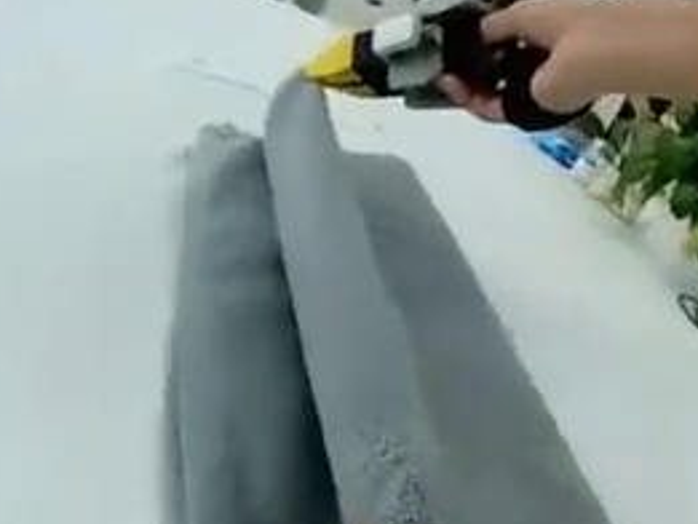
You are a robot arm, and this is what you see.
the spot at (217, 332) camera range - 23.6 cm
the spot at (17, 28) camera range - 41.6 cm
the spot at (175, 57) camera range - 51.6 cm
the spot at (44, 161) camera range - 28.6 cm
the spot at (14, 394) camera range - 17.1 cm
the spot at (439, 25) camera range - 30.8 cm
